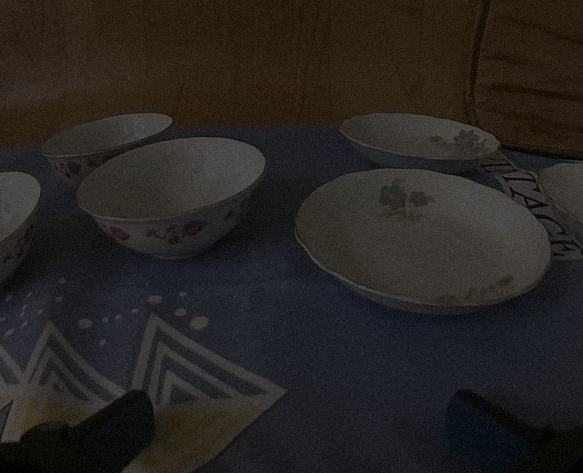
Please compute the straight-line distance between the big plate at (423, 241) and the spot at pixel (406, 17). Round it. About 29 centimetres.
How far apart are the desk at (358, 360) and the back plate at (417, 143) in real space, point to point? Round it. Best guess: 24 centimetres.
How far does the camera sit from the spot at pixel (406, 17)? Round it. It's about 41 centimetres away.
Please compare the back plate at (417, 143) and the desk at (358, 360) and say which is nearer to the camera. The desk is the nearer one.
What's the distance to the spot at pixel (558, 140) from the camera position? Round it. 38 centimetres, roughly.
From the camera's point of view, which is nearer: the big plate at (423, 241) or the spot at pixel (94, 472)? The spot at pixel (94, 472).
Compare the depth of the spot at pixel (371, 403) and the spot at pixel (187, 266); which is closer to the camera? the spot at pixel (371, 403)
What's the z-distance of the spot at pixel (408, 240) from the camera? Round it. Depth: 23 centimetres.
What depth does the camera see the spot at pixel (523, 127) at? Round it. The depth is 40 centimetres.
